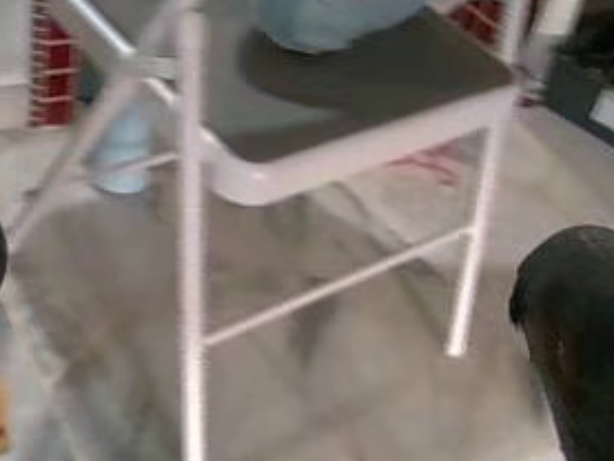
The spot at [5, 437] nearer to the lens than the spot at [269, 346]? Yes
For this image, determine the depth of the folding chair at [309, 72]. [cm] ~85.8cm
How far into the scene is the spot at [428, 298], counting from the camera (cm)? ~126.7cm
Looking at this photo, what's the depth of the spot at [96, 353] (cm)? ~105.8cm
